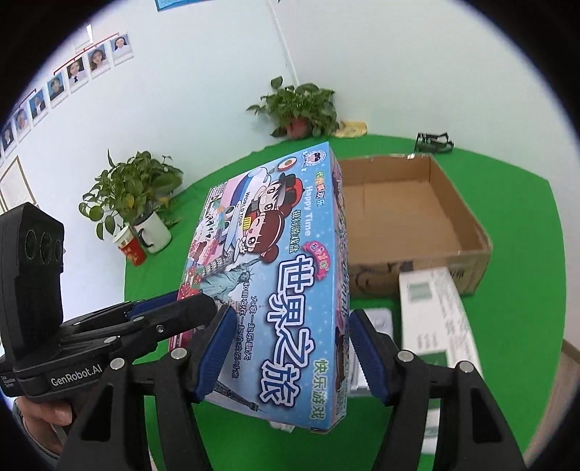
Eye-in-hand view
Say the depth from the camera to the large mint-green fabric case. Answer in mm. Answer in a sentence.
I can't tell, because I don't see any large mint-green fabric case.
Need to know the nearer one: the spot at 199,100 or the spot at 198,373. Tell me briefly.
The spot at 198,373, it seems.
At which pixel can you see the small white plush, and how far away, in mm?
I can't spot any small white plush.
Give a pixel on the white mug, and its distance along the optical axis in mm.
152,232, 533 millimeters
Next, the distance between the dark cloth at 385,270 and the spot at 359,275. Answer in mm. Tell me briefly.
I don't see a dark cloth.
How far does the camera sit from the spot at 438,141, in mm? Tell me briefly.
I'd estimate 616 millimeters.
